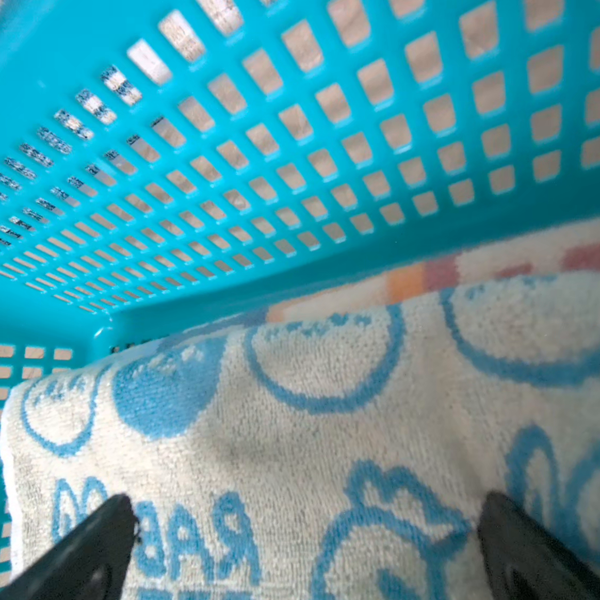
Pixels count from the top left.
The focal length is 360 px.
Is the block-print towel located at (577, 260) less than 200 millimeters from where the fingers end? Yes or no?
yes
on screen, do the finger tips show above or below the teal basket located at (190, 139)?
below
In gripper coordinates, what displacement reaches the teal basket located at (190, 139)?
left: 33 millimeters / up: 83 millimeters / forward: 54 millimeters
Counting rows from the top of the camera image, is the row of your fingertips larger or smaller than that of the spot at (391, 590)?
smaller
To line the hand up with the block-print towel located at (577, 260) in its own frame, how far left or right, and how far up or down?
right: 65 millimeters / up: 60 millimeters
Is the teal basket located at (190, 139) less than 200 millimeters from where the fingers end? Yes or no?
yes
